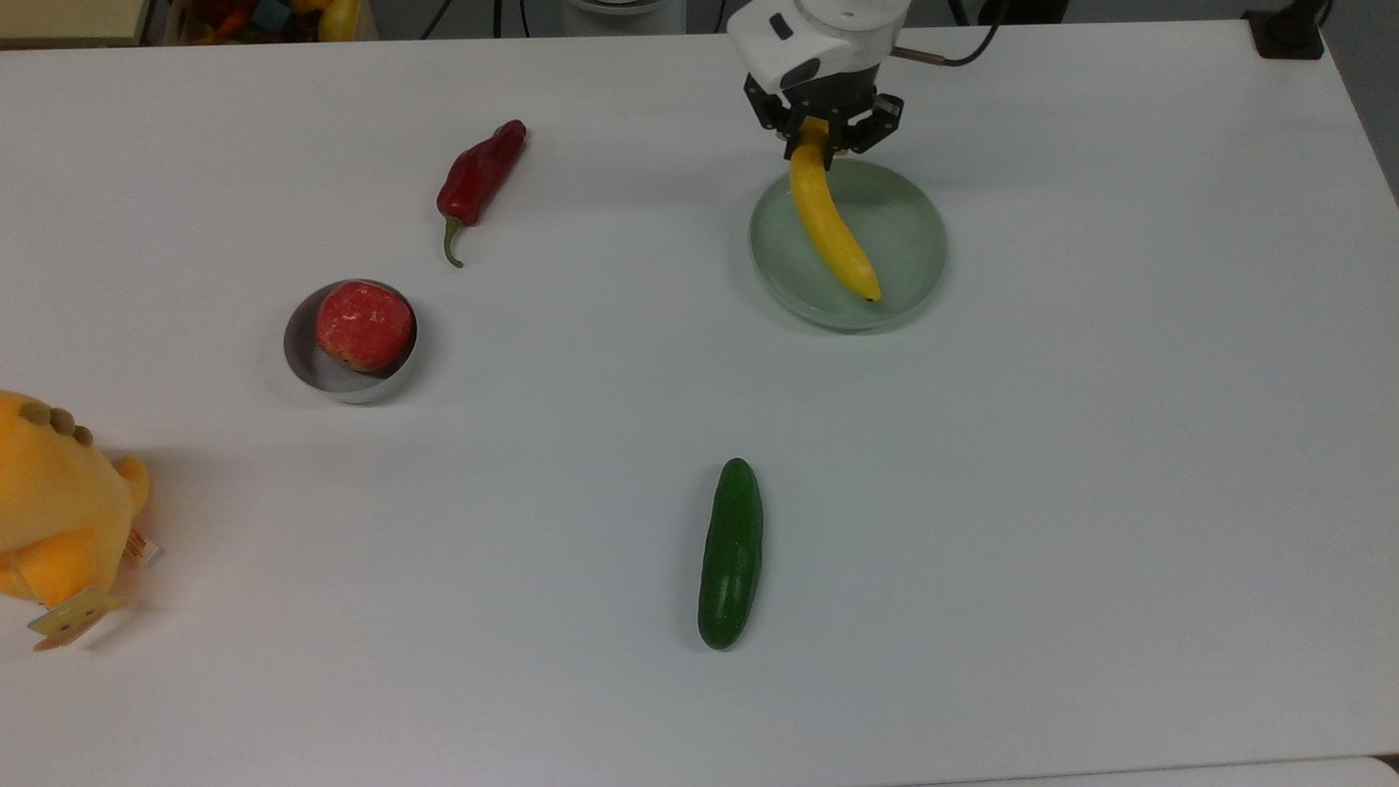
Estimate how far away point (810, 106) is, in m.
0.820
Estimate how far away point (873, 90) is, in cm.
81.7
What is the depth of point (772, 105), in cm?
87.1
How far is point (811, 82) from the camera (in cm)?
76.6
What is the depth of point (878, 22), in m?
0.685
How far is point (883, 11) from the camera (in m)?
0.680
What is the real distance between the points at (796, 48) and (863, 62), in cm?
6.0
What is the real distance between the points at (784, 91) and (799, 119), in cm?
3.2
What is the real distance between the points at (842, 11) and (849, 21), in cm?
1.0
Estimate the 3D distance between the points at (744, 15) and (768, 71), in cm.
4.8
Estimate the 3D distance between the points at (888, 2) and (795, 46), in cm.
7.0
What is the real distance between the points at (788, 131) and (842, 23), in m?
0.188
